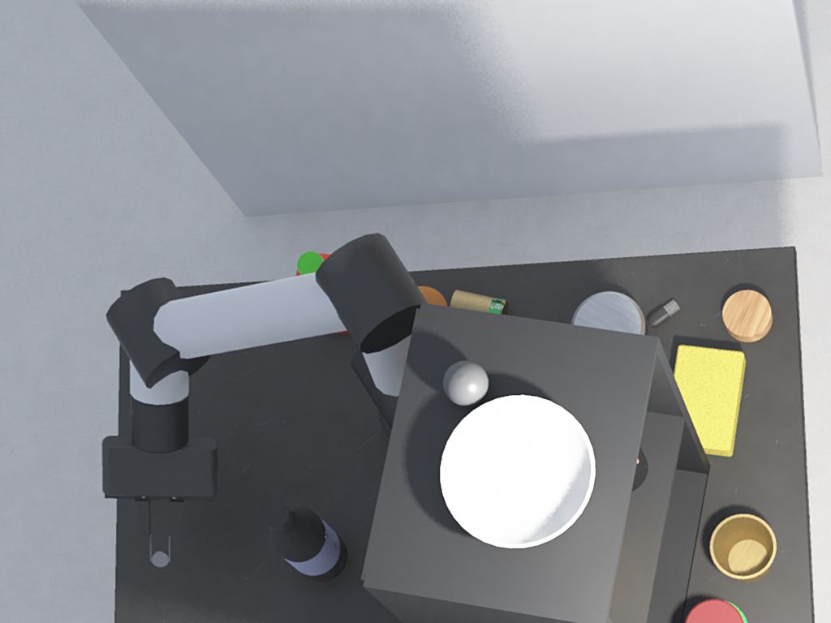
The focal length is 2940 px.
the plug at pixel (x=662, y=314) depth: 3.34m
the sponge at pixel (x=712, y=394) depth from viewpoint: 3.28m
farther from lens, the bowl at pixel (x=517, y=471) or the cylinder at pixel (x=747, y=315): the cylinder
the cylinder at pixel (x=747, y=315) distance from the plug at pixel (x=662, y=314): 0.10m
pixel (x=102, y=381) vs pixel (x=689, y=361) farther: pixel (x=102, y=381)
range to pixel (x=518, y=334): 2.81m
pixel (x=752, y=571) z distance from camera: 3.25m
